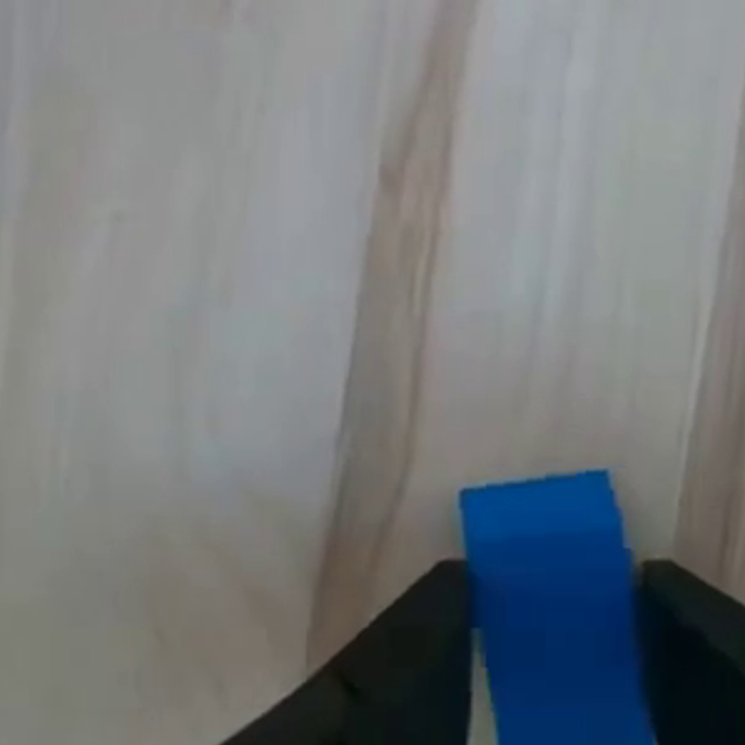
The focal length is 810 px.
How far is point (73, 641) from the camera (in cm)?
10.1
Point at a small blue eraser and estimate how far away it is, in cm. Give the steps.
Pixel: (554, 664)
Opposite edges: (490, 679), (640, 654)
Size in pixels = √((640 − 490)² + (679 − 654)²) = 152 px
Actual size ≈ 1.8 cm
Distance = focal length × actual size / size in pixels = 810 × 1.8 / 152 = 9.6 cm
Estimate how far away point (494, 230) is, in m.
0.102
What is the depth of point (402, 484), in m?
0.102
